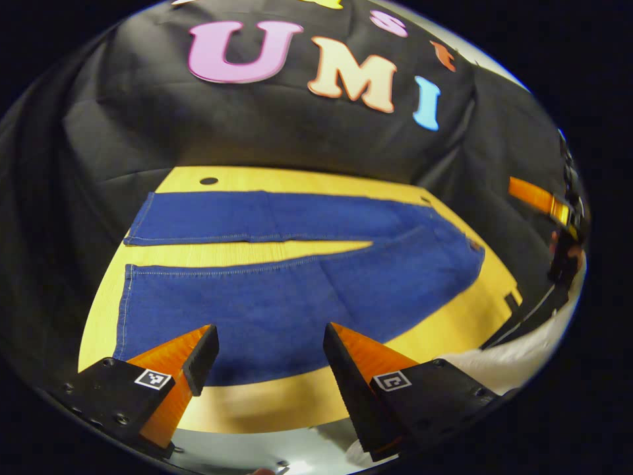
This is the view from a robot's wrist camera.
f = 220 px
(1) Camera-to-jeans @ (275, 291) range? Report lengths in meters.
Solution: 0.279 m
(2) Estimate depth: pixel (384, 278). Report lengths in meters.
Solution: 0.352 m
(3) How far into the scene is pixel (392, 200), counting from the camera? Report lengths in meters.
Solution: 0.677 m
